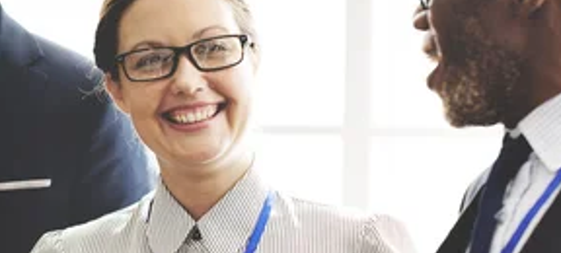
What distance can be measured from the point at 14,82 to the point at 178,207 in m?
0.68

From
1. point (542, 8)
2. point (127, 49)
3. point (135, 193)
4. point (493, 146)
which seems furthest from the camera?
point (493, 146)

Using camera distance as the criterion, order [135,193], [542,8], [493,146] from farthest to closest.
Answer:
[493,146] > [135,193] > [542,8]

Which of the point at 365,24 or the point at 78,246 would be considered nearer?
the point at 78,246

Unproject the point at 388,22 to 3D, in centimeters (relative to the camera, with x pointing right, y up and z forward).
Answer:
(36, 35, 405)

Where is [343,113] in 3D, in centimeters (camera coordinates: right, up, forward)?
(21, 4, 410)

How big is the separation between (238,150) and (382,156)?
2.08 metres

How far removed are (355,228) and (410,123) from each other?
2.12m

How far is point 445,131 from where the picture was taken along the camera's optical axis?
13.2 feet

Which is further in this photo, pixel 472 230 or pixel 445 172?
pixel 445 172

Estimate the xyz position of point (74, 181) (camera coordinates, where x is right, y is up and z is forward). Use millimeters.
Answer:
(-426, -115, 2462)

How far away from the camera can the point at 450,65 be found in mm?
1476

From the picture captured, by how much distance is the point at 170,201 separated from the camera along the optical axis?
80.7 inches

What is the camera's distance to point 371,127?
13.4ft

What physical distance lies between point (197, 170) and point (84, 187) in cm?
49

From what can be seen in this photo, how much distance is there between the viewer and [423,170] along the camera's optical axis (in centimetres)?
406

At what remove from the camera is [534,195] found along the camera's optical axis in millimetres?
1418

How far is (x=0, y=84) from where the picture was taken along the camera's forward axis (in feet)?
8.28

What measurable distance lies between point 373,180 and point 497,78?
8.87ft

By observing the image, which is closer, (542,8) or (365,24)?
(542,8)

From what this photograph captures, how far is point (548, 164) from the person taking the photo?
4.56 feet

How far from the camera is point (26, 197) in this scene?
2.47 metres

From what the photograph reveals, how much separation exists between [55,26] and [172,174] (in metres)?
2.87
